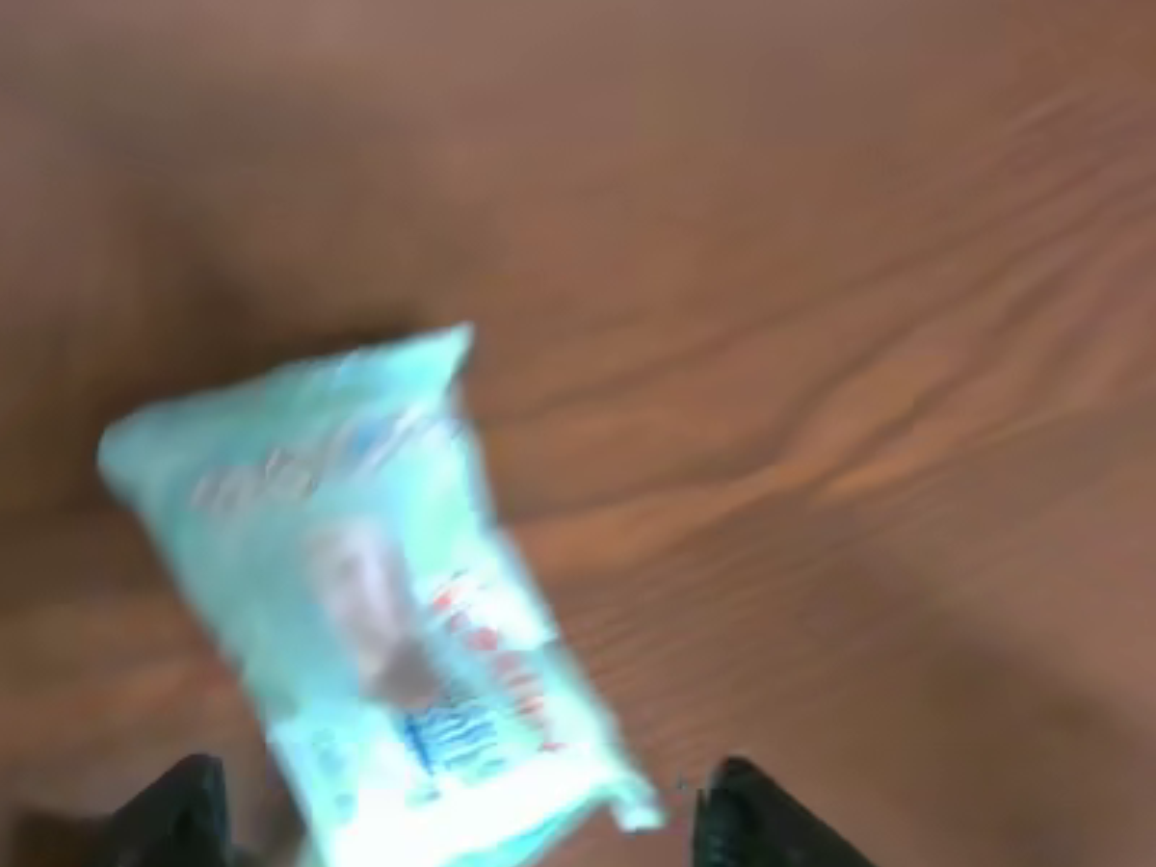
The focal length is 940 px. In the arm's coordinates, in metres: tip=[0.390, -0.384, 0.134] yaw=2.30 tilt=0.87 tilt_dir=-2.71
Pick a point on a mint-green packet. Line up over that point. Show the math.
Mint-green packet: pixel (365, 634)
Spot straight below the gripper: (257, 819)
Gap right in the image ≈ 0.014 m
Gap up in the image ≈ 0.036 m
Image right, in the arm's axes = (cos(yaw), sin(yaw)) = (cos(2.30), sin(2.30)) = (-0.666, 0.746)
Image up, in the arm's axes = (-sin(yaw), cos(yaw)) = (-0.746, -0.666)
Move = gap right × image right + gap up × image up = 0.014 × (-0.666, 0.746) + 0.036 × (-0.746, -0.666) = (-0.036, -0.014) m
Target = tip + move = (0.390, -0.384) + (-0.036, -0.014) = (0.354, -0.398) m
Distance to move = √((-0.036)² + (-0.014)²) = 0.039 m
Lined up already (within 0.02 m)? 0.039 ≥ 0.02, so no
